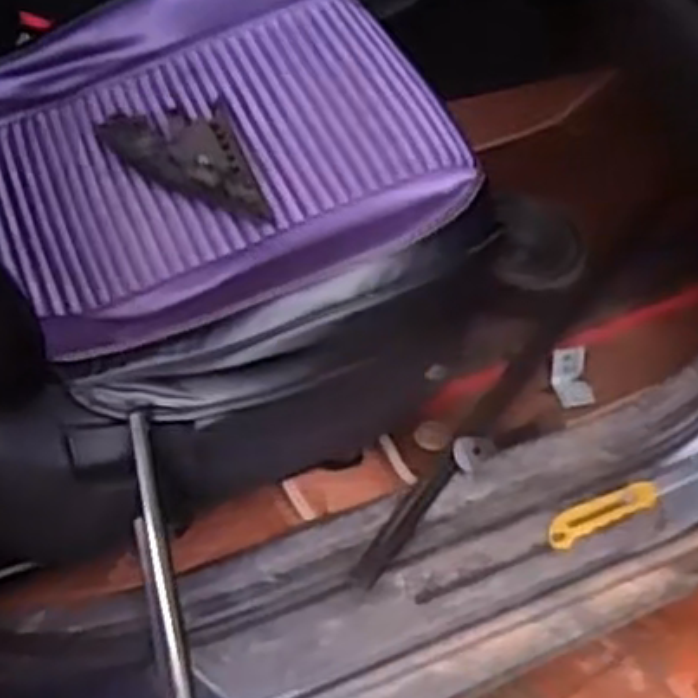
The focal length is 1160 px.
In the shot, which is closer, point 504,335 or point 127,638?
point 127,638

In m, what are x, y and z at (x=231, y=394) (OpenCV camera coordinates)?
(-0.104, 0.040, 1.020)

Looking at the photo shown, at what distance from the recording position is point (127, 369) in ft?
3.315

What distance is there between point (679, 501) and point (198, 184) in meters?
0.590

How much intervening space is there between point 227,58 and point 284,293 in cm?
31.0

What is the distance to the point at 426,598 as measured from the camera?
1.156 meters

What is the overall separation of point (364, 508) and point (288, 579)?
0.395ft

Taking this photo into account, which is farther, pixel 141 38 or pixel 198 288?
pixel 141 38

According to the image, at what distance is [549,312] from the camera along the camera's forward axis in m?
1.333

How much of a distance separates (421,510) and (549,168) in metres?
0.543

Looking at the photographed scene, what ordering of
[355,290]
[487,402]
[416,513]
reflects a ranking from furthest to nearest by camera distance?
[487,402] > [416,513] > [355,290]

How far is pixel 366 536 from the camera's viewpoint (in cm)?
113.0

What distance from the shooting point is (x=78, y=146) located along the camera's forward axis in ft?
3.827

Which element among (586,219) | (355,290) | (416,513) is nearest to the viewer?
(355,290)

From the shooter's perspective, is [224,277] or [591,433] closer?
[224,277]

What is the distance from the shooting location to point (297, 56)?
118.6 centimetres

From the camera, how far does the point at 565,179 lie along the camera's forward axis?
1480mm

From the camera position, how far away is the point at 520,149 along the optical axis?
4.937 feet

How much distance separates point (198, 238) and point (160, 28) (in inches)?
12.32

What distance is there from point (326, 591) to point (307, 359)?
9.16 inches

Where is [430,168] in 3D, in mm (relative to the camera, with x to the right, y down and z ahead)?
(77, -170, 1101)

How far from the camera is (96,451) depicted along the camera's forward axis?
0.986 meters

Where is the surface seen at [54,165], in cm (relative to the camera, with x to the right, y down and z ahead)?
(-29.4, -18.3, 115.5)
